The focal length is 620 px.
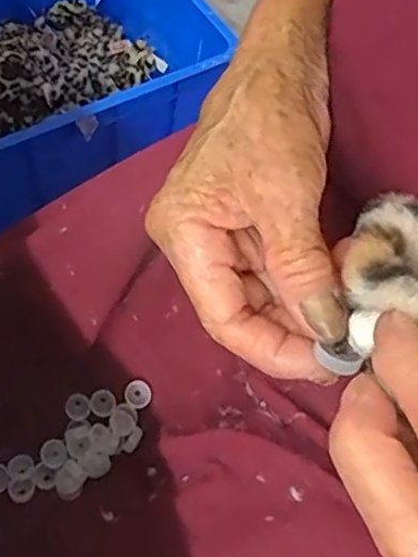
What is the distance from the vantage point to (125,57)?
1.205 m

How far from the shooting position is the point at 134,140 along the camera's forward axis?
0.927 meters

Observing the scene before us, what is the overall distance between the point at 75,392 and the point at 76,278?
0.251 feet

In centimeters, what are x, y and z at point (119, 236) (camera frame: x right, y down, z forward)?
(-5.9, -2.9, 40.7)

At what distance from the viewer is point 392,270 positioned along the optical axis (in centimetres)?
21.5

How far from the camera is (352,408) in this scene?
20.2 centimetres

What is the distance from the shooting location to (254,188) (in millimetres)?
227

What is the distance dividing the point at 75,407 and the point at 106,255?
10.2 cm

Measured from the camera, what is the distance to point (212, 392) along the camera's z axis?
421mm

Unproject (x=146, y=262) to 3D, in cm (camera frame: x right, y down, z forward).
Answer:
(-4.3, -1.2, 41.7)

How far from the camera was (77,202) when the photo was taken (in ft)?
1.375

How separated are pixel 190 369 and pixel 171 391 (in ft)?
0.064

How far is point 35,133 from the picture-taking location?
2.701 feet

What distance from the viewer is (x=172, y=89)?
0.940 meters

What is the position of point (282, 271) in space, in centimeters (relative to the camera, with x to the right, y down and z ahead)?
(2.5, -0.4, 23.8)

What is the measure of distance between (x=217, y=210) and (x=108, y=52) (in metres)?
1.091

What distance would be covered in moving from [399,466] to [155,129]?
2.657 ft

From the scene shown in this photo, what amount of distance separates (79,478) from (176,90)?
0.671 m
